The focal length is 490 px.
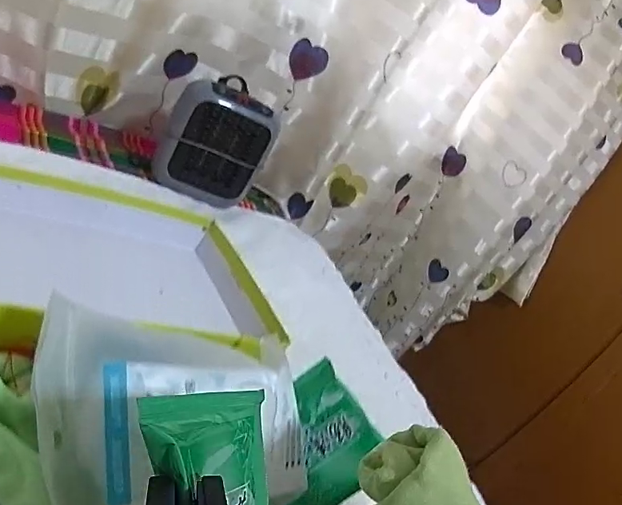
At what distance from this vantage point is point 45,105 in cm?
52.9

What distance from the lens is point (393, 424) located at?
42.1 cm

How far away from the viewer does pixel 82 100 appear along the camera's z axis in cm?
56.0

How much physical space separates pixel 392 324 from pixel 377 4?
698mm

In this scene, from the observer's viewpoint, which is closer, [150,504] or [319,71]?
[150,504]

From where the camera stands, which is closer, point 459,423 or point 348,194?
point 348,194

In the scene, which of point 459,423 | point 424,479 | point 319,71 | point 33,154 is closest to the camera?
point 424,479

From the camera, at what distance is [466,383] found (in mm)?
1116

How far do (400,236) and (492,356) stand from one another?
14.02 inches

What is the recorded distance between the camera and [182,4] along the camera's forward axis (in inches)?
20.62

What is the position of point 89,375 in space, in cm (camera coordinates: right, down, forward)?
(-8.8, 4.8, 17.7)

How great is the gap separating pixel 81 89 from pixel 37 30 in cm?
10.7

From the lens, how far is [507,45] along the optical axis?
76.2 cm

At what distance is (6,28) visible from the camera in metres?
0.434

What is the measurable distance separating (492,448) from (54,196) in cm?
106.3

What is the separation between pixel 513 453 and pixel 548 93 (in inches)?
30.04

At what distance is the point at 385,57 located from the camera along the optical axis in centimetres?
65.0

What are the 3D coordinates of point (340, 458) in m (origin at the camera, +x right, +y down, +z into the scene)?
(0.020, 0.114, 0.262)

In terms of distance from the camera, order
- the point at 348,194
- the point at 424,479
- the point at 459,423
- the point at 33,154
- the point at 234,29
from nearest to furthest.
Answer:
1. the point at 424,479
2. the point at 33,154
3. the point at 234,29
4. the point at 348,194
5. the point at 459,423

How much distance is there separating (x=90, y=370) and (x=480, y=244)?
3.055 feet

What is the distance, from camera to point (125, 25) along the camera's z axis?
0.523m

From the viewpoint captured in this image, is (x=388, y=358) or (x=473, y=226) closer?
(x=388, y=358)

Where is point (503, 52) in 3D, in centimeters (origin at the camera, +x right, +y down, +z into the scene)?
(35.0, -35.8, 77.0)
